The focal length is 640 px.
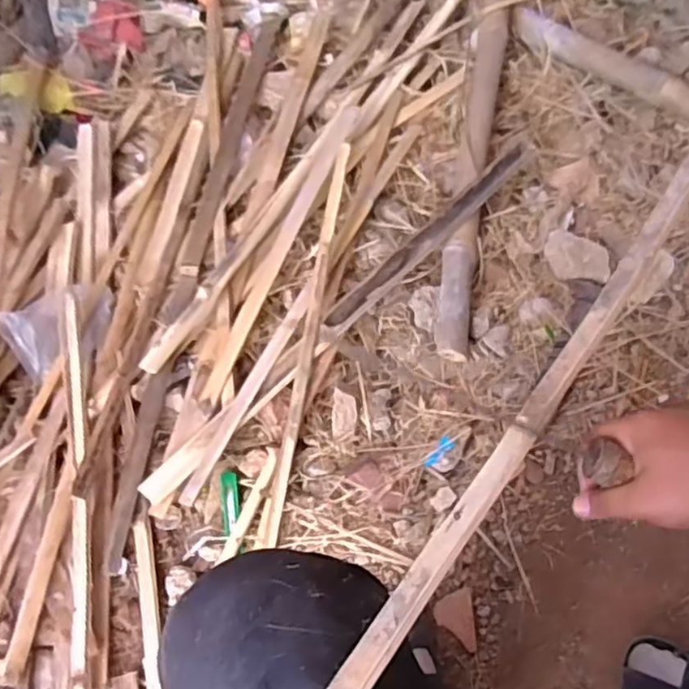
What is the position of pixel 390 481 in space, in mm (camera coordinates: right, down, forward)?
(66, 187, 844)

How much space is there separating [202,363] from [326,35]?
62.0 centimetres

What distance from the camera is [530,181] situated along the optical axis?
103.9 cm

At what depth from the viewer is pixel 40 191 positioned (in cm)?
121.9

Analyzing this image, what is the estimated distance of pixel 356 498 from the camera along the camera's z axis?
2.849 feet

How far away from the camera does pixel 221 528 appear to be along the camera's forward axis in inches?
35.27

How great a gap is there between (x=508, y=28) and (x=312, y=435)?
716 mm

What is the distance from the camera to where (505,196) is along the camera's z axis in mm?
1019

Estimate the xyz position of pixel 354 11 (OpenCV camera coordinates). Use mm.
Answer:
(43, -535, 1271)

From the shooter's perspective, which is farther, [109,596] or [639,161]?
[639,161]

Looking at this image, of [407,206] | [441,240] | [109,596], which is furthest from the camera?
[407,206]

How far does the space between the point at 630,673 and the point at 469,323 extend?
0.523 meters

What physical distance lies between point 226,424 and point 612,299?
0.584m

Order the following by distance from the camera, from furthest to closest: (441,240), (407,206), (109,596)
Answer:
(407,206), (441,240), (109,596)

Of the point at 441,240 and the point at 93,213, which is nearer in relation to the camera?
the point at 441,240

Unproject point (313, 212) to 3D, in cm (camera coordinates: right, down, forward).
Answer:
(-2.9, -18.0, 106.6)

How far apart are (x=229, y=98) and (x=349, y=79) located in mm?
198

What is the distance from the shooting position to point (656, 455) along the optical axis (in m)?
0.376

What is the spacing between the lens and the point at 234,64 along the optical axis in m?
1.279

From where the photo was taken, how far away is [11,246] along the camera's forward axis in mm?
1133

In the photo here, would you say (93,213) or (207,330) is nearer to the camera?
(207,330)

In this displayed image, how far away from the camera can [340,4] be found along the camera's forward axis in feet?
4.239

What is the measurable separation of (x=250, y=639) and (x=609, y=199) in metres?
0.847
